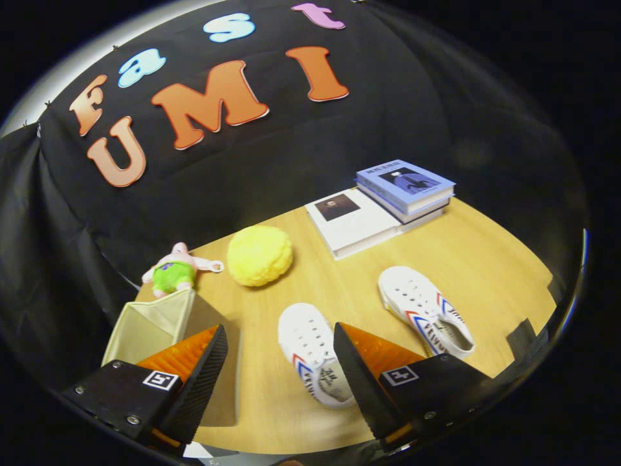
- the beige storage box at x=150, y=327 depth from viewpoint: 11.9 inches
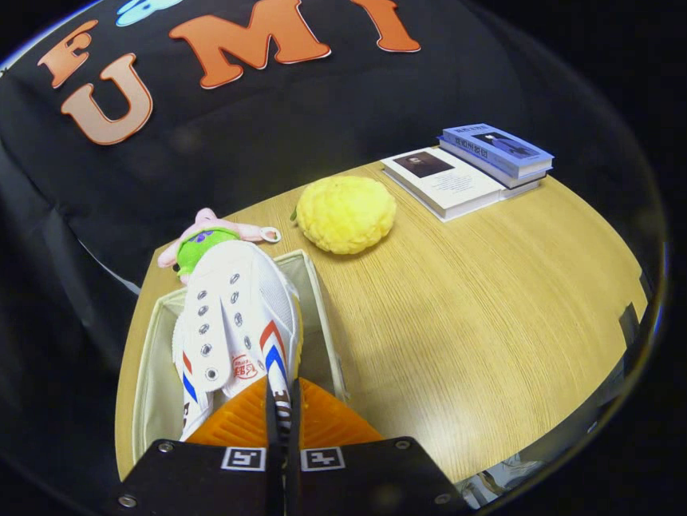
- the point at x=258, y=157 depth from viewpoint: 25.6 inches
